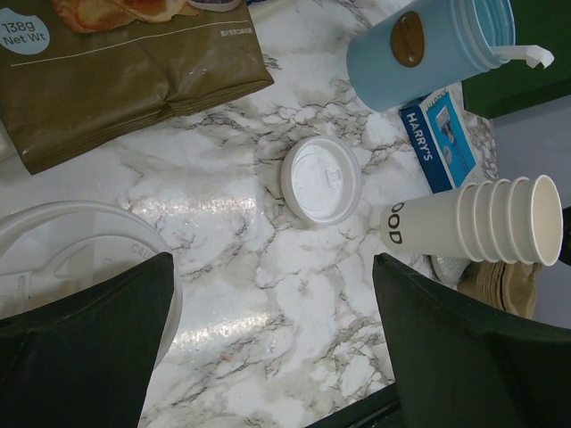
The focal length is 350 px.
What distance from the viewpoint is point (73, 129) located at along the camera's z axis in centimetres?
21.1

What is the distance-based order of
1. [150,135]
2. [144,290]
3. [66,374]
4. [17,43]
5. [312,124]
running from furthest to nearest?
1. [312,124]
2. [150,135]
3. [17,43]
4. [144,290]
5. [66,374]

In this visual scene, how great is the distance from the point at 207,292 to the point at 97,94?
172 millimetres

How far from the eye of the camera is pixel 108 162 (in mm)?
262

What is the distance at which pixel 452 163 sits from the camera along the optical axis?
1.743 ft

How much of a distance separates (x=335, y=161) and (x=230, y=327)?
0.198m

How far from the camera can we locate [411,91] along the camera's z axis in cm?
42.0

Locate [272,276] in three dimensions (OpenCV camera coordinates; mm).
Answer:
(-15, 58, 345)

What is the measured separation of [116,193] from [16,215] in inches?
5.56

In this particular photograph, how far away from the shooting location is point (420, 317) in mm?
98

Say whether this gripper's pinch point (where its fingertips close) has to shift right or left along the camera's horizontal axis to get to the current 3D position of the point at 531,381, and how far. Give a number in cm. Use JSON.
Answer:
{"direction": "right", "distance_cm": 4.5}

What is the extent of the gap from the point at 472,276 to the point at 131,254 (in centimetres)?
54.5

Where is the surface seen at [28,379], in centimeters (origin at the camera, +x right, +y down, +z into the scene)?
(-5.0, 3.1, 6.6)

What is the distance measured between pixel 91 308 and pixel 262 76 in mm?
248

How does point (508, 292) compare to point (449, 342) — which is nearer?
point (449, 342)

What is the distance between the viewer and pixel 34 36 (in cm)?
20.4

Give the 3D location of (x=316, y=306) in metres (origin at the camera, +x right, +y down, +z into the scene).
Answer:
(0.031, 0.095, 0.377)

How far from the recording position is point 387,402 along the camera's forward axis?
17.30 inches

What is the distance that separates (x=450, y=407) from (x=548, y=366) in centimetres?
3.8

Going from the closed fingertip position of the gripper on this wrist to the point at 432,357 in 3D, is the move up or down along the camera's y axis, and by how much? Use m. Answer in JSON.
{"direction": "down", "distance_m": 0.017}

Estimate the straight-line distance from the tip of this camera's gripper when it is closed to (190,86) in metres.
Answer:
0.163

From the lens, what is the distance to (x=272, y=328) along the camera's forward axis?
340mm

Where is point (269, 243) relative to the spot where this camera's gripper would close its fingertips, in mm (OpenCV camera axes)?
(-11, 7, 197)

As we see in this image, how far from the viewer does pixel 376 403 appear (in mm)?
426

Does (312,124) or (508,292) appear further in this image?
(508,292)

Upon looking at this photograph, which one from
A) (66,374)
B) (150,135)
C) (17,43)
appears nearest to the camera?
(66,374)

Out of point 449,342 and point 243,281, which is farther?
point 243,281
